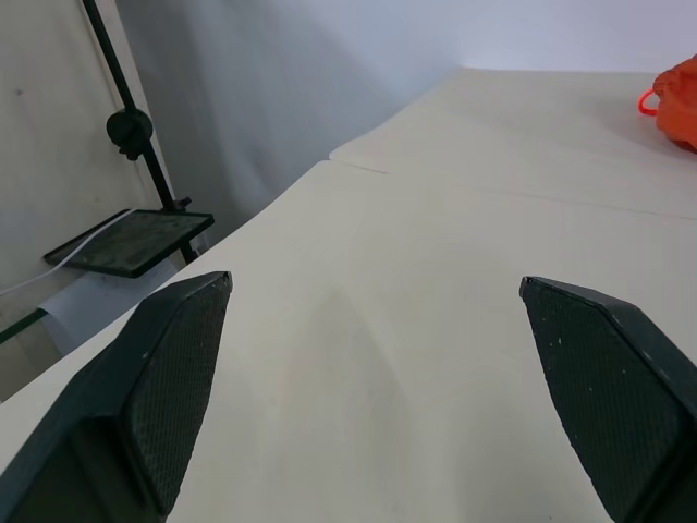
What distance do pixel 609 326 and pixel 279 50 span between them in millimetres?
855

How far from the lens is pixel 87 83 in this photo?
71.4cm

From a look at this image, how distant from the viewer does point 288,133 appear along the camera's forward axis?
871mm

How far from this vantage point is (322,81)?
2.642 ft

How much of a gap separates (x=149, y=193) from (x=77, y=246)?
6.50 inches

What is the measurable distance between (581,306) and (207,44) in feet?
3.04

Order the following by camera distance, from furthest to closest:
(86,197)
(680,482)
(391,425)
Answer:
(86,197) > (391,425) > (680,482)

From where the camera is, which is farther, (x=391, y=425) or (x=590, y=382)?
(x=391, y=425)

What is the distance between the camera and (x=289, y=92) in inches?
32.72

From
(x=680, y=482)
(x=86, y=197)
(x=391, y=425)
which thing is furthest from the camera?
(x=86, y=197)

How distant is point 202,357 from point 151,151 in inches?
31.64

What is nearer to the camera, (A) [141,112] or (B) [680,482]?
(B) [680,482]

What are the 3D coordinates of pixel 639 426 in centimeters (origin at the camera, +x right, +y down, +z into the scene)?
(4.4, 2.5, 6.4)

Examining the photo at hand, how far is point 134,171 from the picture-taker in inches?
31.40

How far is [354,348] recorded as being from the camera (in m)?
0.20

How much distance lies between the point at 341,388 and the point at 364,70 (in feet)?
2.38

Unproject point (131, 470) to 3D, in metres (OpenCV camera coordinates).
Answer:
(-0.031, 0.030, 0.060)

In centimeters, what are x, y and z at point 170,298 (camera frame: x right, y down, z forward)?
(-3.2, 0.6, 7.7)

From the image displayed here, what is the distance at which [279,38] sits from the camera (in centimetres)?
79.1

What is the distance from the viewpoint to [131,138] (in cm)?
75.7

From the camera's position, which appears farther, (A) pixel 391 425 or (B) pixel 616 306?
(A) pixel 391 425

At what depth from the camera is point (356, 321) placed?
210mm

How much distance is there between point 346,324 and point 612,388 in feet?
0.48
